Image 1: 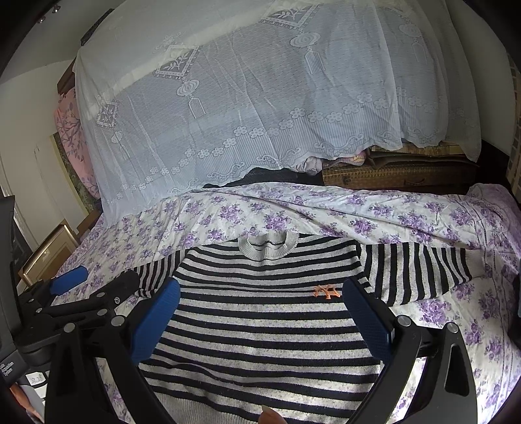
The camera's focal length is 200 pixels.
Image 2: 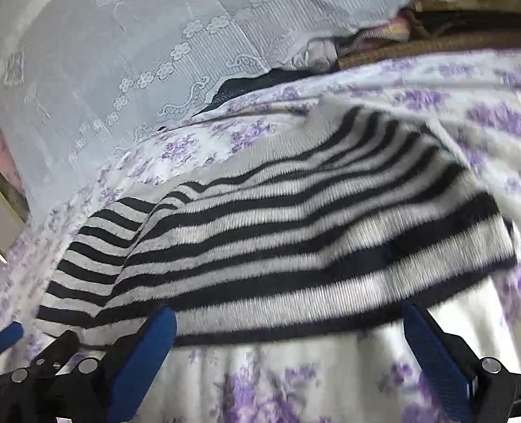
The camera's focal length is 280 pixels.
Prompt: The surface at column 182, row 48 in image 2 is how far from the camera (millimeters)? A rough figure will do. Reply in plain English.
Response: In camera coordinates, the surface at column 182, row 48 in image 2 has a depth of 569mm.

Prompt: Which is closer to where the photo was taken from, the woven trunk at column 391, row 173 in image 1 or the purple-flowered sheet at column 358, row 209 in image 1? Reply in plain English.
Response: In the depth comparison of the woven trunk at column 391, row 173 in image 1 and the purple-flowered sheet at column 358, row 209 in image 1, the closer one is the purple-flowered sheet.

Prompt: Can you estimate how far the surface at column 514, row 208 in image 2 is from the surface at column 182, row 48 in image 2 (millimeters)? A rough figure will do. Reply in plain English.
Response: Going straight from the surface at column 182, row 48 in image 2 to the surface at column 514, row 208 in image 2 covers 680mm.

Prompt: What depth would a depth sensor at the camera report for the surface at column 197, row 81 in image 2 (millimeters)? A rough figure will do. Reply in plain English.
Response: The distance between the camera and the surface at column 197, row 81 in image 2 comes out to 618mm.

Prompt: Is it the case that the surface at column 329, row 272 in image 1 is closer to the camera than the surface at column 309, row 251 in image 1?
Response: yes

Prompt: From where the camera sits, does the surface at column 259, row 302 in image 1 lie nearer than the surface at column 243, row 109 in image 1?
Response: yes

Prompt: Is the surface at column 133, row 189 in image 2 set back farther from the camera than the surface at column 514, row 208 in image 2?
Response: yes

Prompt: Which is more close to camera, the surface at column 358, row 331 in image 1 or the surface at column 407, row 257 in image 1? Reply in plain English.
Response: In the depth comparison of the surface at column 358, row 331 in image 1 and the surface at column 407, row 257 in image 1, the closer one is the surface at column 358, row 331 in image 1.

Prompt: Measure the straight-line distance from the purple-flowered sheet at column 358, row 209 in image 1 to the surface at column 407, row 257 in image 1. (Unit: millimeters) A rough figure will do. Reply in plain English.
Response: The vector from the purple-flowered sheet at column 358, row 209 in image 1 to the surface at column 407, row 257 in image 1 has a length of 175mm.

